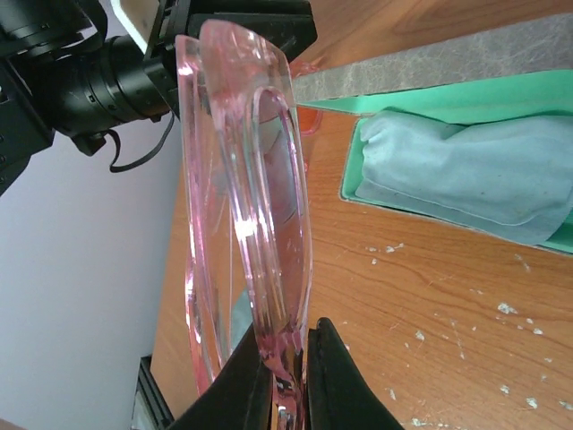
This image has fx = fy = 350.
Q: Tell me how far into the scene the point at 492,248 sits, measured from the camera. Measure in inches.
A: 7 inches
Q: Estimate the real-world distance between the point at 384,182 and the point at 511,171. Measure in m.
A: 0.09 meters
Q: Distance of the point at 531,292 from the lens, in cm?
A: 17 centimeters
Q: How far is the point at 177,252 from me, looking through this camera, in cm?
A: 64 centimeters
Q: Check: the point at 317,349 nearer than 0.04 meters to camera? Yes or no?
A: no
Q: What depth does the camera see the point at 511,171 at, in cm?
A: 18 centimeters
